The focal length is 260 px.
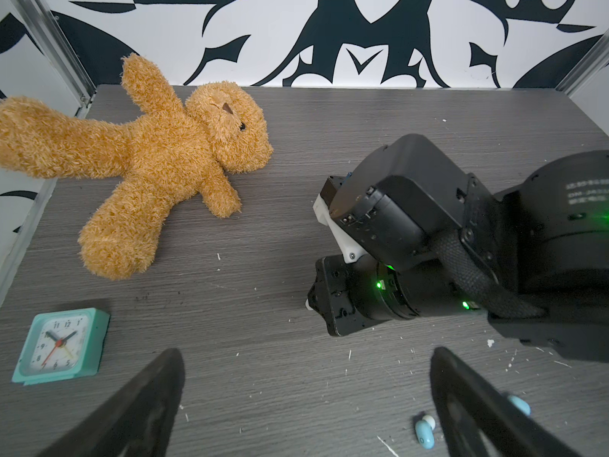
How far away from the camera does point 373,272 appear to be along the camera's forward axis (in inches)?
8.33

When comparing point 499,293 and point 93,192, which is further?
point 93,192

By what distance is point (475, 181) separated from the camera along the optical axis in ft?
0.46

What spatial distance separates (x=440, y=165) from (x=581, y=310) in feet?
0.27

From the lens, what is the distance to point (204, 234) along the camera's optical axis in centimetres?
37.1

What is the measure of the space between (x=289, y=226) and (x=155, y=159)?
0.20 metres

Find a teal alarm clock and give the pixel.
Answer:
(61, 345)

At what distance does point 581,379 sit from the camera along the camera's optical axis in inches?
12.77

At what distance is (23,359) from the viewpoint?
257 millimetres

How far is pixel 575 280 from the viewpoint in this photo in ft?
0.37

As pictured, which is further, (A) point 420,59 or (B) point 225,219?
(A) point 420,59

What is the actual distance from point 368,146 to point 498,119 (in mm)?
342

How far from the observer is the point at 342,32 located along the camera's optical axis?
0.52 meters

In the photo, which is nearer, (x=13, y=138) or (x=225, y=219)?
(x=13, y=138)

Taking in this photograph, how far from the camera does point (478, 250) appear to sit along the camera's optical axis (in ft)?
0.41

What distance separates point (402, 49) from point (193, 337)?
0.67 meters

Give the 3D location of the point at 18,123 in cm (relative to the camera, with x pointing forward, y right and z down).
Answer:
(23.5, -26.8, -9.2)

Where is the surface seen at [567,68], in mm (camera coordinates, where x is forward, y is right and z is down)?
(671, 707, -403)
